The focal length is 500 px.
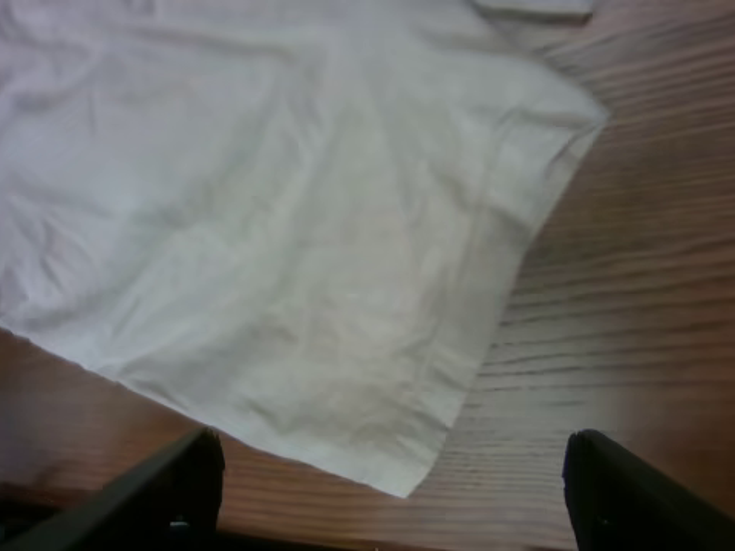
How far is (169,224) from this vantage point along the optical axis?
12.40 inches

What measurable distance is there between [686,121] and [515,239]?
0.291ft

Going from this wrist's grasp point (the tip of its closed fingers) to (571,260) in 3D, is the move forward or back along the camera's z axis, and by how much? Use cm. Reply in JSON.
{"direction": "forward", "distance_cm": 14.3}

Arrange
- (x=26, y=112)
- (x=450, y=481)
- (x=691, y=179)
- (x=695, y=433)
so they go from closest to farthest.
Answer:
(x=691, y=179) < (x=695, y=433) < (x=450, y=481) < (x=26, y=112)

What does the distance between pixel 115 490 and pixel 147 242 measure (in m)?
0.282

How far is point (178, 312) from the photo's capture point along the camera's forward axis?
0.328 metres

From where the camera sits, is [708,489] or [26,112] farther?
[26,112]

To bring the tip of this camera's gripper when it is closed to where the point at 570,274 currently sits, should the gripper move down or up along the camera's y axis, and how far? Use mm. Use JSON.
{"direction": "up", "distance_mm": 35}

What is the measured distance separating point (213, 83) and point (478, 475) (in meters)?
0.270

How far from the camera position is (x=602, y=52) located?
0.683ft

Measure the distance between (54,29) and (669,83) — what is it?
337 mm

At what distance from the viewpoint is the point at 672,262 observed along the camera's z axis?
0.728 feet

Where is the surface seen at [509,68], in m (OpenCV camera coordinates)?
(0.065, -0.095, 0.223)

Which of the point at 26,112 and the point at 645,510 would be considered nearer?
the point at 645,510

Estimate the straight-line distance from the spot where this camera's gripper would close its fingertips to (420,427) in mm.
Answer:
206

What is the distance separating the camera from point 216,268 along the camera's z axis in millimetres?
310

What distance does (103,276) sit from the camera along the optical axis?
1.125 feet

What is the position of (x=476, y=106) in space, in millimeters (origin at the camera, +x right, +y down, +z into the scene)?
(52, -80, 232)

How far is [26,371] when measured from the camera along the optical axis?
0.407m

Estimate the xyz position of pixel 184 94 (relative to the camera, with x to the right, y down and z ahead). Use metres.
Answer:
(-0.103, -0.103, 0.285)

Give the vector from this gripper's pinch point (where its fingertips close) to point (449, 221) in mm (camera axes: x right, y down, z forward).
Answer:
(38, -62, 157)

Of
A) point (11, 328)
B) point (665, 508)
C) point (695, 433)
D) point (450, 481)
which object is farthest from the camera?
point (11, 328)

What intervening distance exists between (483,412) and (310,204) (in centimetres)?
15.2

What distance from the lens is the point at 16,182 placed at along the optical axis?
13.76 inches

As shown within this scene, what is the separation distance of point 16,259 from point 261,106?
234mm

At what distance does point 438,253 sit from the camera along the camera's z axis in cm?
25.9

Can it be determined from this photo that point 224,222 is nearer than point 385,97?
No
